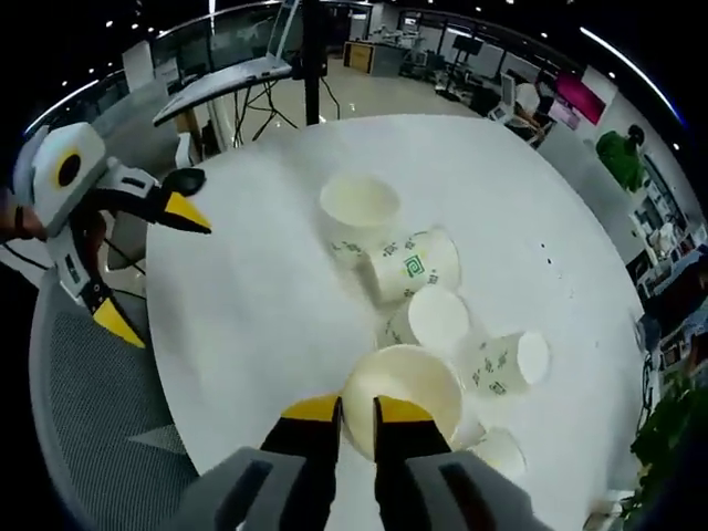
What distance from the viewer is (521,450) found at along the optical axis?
0.176 m

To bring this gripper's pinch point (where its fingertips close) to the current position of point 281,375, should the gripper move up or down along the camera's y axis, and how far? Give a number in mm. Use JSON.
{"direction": "down", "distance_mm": 33}

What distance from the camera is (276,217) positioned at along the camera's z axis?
11.49 inches

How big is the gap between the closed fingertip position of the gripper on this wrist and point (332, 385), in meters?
0.095

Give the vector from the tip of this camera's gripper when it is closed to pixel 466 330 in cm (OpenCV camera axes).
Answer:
(7.3, -2.1, 3.1)

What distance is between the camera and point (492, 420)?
19.7 cm

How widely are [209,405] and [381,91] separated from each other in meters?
3.728

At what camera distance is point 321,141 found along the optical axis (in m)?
0.395

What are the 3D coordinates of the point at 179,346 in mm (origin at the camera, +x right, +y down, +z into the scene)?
(-196, 70, 201)

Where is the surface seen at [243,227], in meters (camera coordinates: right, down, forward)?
(-0.148, -0.077, 0.281)

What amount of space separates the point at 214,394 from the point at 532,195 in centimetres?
70.7

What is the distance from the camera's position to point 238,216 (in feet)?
0.949

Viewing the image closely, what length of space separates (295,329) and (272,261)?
0.087 m

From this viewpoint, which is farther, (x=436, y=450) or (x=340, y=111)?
(x=340, y=111)

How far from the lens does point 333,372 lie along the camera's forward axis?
0.698 feet

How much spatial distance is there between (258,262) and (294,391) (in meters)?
0.151

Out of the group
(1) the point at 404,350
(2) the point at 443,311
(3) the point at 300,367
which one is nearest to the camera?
(1) the point at 404,350

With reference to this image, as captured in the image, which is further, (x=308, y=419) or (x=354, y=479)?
(x=354, y=479)

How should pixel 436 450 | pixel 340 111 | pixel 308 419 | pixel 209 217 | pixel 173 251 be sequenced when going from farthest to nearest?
pixel 340 111 > pixel 209 217 > pixel 173 251 > pixel 308 419 > pixel 436 450

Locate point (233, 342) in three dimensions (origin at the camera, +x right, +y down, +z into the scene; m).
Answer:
(-0.125, 0.060, 0.213)

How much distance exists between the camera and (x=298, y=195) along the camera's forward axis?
0.314 m

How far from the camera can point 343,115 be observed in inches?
75.22

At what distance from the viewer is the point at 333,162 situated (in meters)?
0.361

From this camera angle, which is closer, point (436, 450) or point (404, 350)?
point (436, 450)

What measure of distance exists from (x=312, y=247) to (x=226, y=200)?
17.0 centimetres

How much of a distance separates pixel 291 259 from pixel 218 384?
16.3 centimetres

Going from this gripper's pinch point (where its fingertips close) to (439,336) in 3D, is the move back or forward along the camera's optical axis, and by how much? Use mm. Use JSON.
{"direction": "forward", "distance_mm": 25}
